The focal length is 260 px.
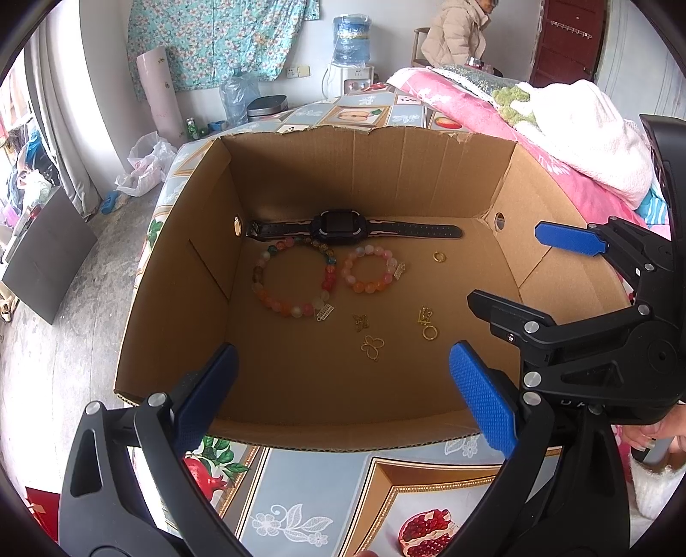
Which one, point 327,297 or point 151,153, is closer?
point 327,297

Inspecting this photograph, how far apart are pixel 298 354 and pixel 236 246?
13.1cm

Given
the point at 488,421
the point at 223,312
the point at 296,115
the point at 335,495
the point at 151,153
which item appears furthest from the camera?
the point at 151,153

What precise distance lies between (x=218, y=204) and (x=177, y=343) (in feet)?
0.43

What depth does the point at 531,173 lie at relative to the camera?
20.5cm

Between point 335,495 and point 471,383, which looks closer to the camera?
point 471,383

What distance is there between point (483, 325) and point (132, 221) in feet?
4.94

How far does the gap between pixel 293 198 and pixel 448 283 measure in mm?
187

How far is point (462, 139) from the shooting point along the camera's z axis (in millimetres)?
224

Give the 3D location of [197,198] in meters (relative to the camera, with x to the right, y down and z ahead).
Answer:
(-0.113, -0.057, 0.175)

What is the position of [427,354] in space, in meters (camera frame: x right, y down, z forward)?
(0.072, 0.071, 0.213)

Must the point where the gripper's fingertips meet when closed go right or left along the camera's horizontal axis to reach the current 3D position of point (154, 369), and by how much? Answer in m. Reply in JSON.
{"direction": "left", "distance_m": 0.105}

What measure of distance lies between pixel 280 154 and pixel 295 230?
0.281 feet

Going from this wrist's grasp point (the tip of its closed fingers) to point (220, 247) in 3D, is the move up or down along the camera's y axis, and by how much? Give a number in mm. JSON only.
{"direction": "up", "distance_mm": 58}

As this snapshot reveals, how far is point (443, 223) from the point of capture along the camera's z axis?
302 mm

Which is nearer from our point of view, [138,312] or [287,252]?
[138,312]

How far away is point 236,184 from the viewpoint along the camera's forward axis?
9.98 inches

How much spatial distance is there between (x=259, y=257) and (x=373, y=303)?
127mm

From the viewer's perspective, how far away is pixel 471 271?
26.3 cm

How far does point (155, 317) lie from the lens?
12.2 cm

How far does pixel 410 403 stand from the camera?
189mm

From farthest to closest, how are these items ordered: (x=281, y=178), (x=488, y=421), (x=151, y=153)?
(x=151, y=153)
(x=281, y=178)
(x=488, y=421)

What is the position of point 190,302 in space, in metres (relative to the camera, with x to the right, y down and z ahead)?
(-0.109, 0.021, 0.164)

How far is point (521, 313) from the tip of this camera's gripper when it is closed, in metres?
0.09

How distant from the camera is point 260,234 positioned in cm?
28.3

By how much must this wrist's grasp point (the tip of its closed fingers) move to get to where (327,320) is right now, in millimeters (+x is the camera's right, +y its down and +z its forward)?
(-15, 8, 100)

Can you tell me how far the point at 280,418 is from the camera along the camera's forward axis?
0.18 meters
